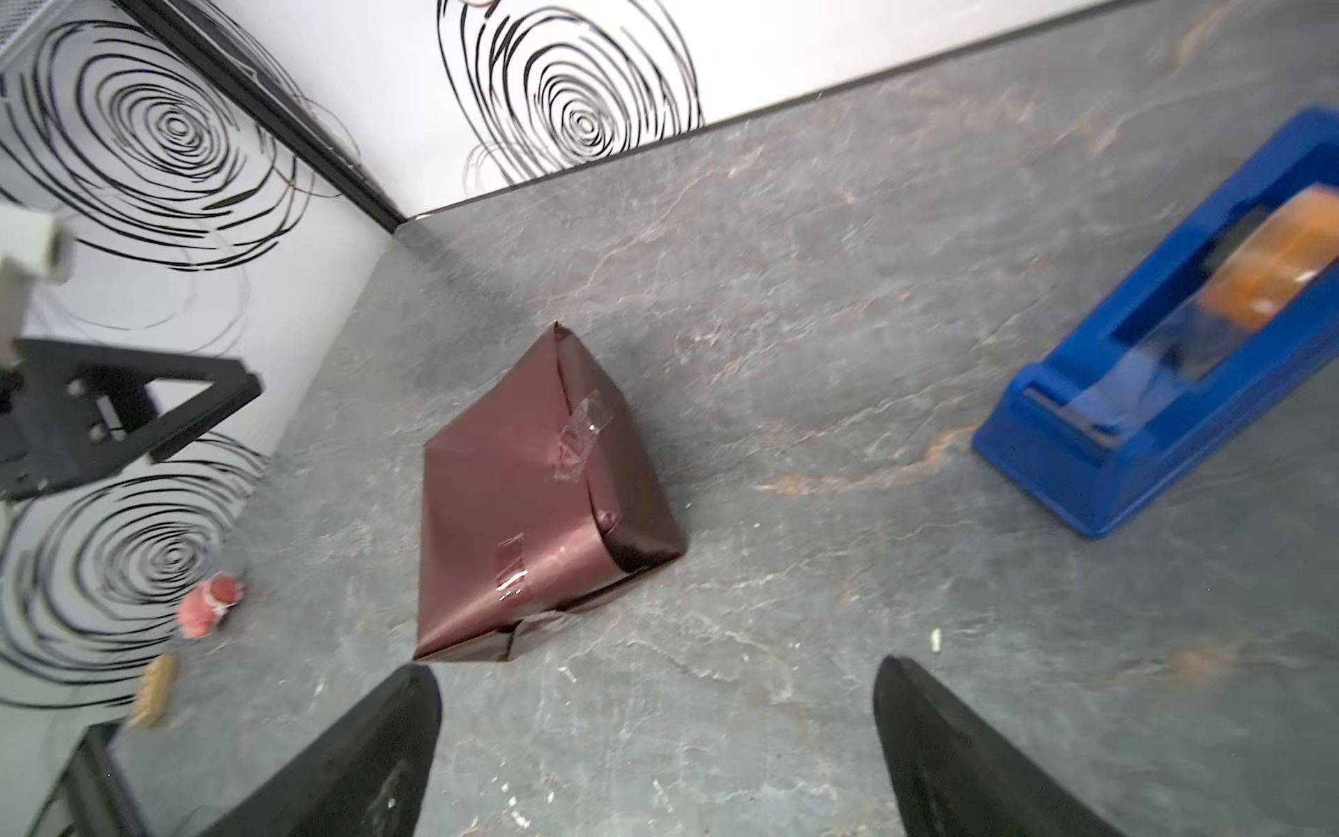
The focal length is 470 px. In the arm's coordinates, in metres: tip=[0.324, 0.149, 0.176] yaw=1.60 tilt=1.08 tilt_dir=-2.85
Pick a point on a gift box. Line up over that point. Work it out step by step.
Gift box: pixel (546, 507)
Going straight down, the gripper lands at: (813, 711)
Gap right in the image ≈ -0.107 m
Gap up in the image ≈ 0.084 m
Image right, in the arm's axes = (cos(yaw), sin(yaw)) = (cos(1.60), sin(1.60)) = (-0.029, 1.000)
Image up, in the arm's axes = (-sin(yaw), cos(yaw)) = (-1.000, -0.029)
Move = gap right · image right + gap up · image up = -0.107 · (-0.029, 1.000) + 0.084 · (-1.000, -0.029) = (-0.081, -0.109) m
Goal = tip + move = (0.324, 0.149) + (-0.081, -0.109) = (0.243, 0.040) m
Length of the move = √((-0.081)² + (-0.109)²) = 0.136 m
Lined up before the move (within 0.02 m)? 0.136 ≥ 0.02, so no
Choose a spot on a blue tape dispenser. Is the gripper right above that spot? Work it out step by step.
Blue tape dispenser: pixel (1164, 329)
Going straight down, the gripper lands at: (813, 711)
Gap right in the image ≈ 0.155 m
Gap up in the image ≈ 0.107 m
Image right, in the arm's axes = (cos(yaw), sin(yaw)) = (cos(1.60), sin(1.60)) = (-0.029, 1.000)
Image up, in the arm's axes = (-sin(yaw), cos(yaw)) = (-1.000, -0.029)
Move = gap right · image right + gap up · image up = 0.155 · (-0.029, 1.000) + 0.107 · (-1.000, -0.029) = (-0.111, 0.152) m
Goal = tip + move = (0.324, 0.149) + (-0.111, 0.152) = (0.213, 0.301) m
Length of the move = √((-0.111)² + 0.152²) = 0.188 m
Lined up (within 0.02 m)? 0.188 ≥ 0.02, so no
